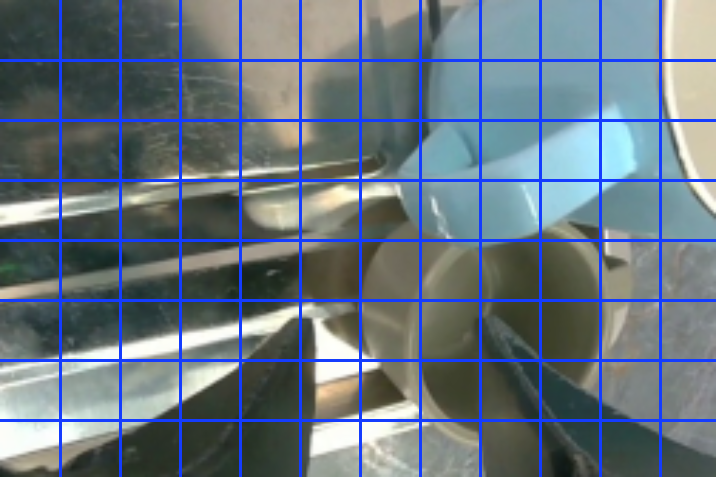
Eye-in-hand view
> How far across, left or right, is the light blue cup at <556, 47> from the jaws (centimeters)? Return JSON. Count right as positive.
{"right_cm": 3.4}
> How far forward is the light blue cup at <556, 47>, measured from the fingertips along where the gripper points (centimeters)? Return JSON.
{"answer_cm": 4.4}
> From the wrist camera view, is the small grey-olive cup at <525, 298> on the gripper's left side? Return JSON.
{"answer": false}
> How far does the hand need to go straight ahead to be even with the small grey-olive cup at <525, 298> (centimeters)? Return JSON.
{"answer_cm": 4.5}
